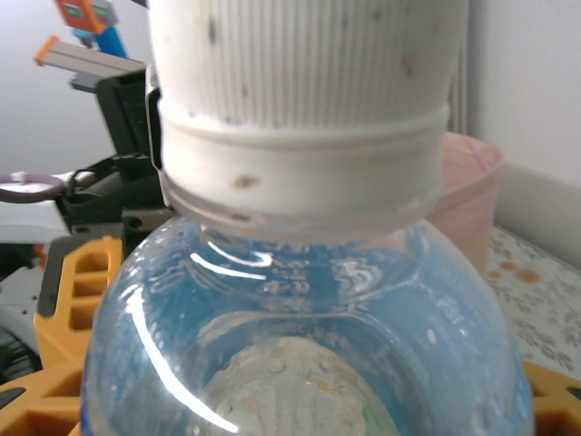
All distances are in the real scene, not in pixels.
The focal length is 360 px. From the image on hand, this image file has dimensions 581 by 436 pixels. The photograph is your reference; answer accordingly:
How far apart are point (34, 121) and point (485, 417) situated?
3.861 feet

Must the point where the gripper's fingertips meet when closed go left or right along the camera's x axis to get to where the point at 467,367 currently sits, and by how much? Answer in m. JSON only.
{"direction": "right", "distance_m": 0.035}

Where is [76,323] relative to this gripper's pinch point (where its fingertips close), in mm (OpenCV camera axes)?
(-72, 1, 25)

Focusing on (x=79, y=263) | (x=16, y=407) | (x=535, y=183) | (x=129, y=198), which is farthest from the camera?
(x=535, y=183)

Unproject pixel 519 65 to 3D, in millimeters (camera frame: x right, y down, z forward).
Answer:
(437, -290, 678)

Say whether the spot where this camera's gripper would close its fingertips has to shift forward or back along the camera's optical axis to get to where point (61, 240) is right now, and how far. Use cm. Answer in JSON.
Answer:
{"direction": "forward", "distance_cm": 4.6}

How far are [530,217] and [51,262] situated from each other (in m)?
0.89

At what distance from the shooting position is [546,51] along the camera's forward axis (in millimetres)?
616

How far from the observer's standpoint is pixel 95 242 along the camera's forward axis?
0.14 m

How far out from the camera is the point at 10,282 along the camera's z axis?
1.277 feet

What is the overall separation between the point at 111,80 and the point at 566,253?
33.29 inches

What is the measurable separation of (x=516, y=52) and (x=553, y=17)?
0.289 feet

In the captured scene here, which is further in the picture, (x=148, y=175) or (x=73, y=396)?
(x=148, y=175)

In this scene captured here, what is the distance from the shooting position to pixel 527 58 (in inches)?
25.81

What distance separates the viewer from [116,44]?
0.59m

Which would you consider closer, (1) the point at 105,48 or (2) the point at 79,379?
(2) the point at 79,379

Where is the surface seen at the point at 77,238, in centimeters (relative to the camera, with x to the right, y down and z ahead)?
(-8.6, 0.9, 14.2)

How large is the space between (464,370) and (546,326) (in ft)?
2.08

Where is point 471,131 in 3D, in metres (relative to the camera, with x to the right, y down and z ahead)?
(0.428, -0.204, 0.845)

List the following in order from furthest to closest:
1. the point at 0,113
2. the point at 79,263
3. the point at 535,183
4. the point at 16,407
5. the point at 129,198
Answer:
the point at 0,113, the point at 535,183, the point at 129,198, the point at 79,263, the point at 16,407

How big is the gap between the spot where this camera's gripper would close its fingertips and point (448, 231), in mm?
377

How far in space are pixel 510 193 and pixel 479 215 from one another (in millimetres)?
472

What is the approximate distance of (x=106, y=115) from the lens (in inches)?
9.38

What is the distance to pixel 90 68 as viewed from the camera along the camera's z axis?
1.908 ft

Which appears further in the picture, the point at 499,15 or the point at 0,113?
the point at 0,113

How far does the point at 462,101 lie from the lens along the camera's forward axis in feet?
2.61

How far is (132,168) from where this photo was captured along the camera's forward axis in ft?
0.81
